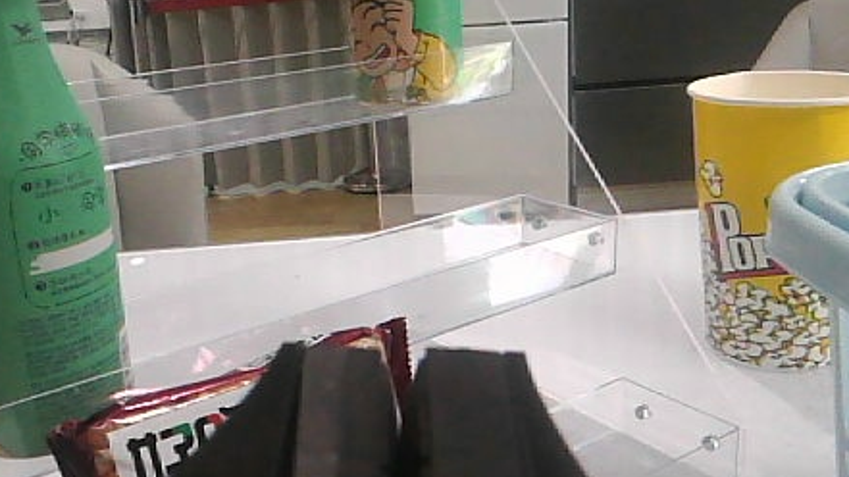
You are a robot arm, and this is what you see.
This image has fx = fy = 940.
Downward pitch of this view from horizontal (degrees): 17°
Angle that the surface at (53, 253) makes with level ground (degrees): 89°
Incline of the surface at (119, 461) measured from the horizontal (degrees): 72°
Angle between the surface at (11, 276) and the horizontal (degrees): 89°
